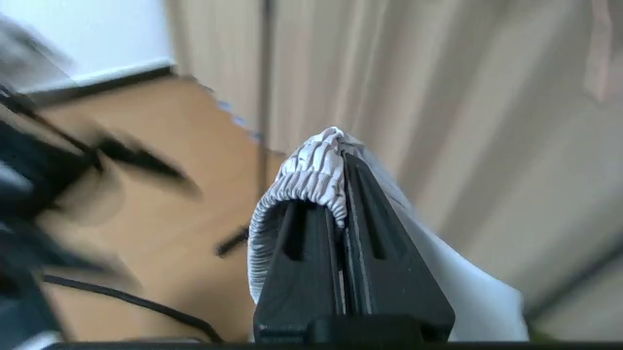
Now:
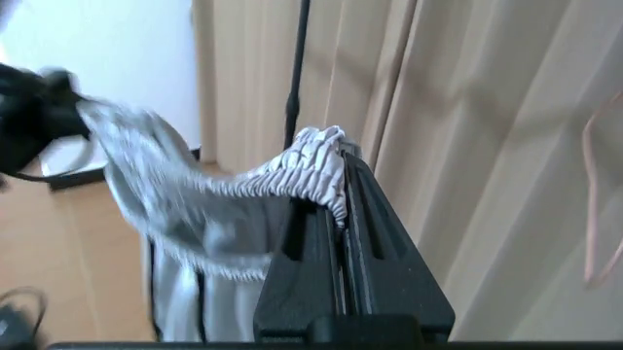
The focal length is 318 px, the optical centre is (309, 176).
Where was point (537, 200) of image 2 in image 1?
[536, 81]
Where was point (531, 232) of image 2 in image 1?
[524, 116]
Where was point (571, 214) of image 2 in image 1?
[570, 91]
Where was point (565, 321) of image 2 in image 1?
[546, 201]
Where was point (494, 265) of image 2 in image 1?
[483, 155]
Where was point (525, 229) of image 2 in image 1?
[519, 114]
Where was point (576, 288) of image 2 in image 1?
[563, 168]
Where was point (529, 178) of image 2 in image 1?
[529, 56]
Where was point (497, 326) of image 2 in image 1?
[482, 212]
